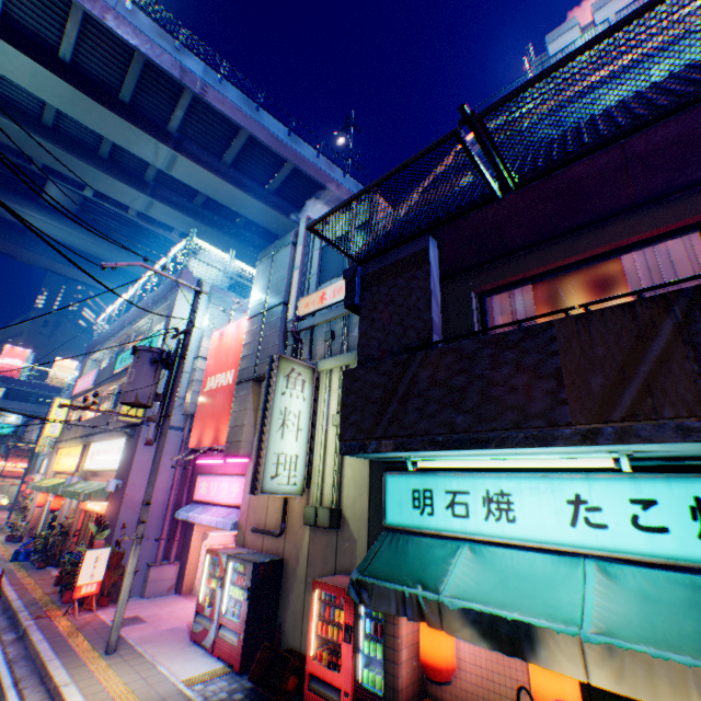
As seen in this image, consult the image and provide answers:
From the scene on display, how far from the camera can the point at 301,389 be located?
9367 millimetres

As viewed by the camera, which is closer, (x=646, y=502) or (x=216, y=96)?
(x=646, y=502)

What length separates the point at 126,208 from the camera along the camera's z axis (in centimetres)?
2970

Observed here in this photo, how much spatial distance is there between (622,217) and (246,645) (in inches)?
415

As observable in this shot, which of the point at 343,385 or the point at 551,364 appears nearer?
the point at 551,364

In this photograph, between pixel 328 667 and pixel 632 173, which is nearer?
pixel 632 173

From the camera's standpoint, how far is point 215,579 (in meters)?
9.22

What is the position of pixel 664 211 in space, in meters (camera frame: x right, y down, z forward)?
(3.84, -1.70, 4.29)

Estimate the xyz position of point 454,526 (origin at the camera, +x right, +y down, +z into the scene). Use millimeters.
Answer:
(1328, 2255, 4496)

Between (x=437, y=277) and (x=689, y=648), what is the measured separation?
428 centimetres

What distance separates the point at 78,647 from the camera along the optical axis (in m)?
8.16

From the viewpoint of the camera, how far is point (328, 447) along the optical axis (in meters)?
9.05

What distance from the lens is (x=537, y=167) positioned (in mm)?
3988

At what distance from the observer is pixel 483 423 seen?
143 inches

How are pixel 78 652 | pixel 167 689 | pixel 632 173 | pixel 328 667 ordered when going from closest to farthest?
1. pixel 632 173
2. pixel 328 667
3. pixel 167 689
4. pixel 78 652

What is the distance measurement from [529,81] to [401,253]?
256 cm

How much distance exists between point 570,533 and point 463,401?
1.74m

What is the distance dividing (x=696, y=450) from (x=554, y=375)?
3.94 feet

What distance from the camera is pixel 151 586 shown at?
12086 millimetres

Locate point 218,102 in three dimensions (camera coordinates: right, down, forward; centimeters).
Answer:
(-795, -1495, 2112)

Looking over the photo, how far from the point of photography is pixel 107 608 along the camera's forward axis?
10766mm

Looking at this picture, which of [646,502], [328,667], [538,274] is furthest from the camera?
[328,667]

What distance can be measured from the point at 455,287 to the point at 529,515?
141 inches
